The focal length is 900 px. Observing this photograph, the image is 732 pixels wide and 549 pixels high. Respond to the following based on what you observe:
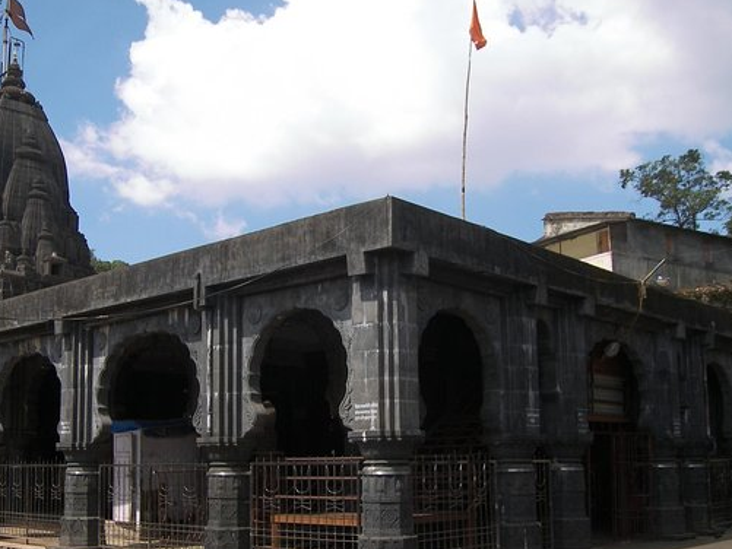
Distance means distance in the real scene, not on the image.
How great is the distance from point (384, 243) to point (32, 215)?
2555 centimetres

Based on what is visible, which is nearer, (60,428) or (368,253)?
(368,253)

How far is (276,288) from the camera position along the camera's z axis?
12920 mm

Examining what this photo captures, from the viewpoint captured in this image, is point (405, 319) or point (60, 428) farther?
point (60, 428)

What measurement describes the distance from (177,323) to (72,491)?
3.93 m

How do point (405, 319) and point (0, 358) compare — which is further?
point (0, 358)

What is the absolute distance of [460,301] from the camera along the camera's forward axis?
498 inches

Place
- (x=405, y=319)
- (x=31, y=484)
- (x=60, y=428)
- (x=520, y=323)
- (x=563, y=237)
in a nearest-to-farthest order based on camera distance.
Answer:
1. (x=405, y=319)
2. (x=520, y=323)
3. (x=60, y=428)
4. (x=31, y=484)
5. (x=563, y=237)

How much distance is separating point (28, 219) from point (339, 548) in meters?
23.8

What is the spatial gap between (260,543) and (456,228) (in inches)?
246

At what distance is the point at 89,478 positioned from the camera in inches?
615

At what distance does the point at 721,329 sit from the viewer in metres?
19.3

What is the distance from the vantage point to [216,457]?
1308cm

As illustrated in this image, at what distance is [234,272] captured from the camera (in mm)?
13140

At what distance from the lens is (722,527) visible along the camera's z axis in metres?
18.2

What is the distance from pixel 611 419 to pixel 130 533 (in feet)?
30.3

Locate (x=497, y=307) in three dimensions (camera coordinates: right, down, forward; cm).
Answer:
(193, 49, 1342)

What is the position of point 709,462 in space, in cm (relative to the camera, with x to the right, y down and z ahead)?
(682, 374, 1837)

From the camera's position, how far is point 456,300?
12.6m

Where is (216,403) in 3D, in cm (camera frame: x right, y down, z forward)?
(-218, 190, 1308)

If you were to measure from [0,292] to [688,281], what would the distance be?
21.6 meters

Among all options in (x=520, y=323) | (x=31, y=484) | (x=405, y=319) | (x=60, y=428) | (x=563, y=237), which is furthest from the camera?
(x=563, y=237)

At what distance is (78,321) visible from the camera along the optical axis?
1617 centimetres
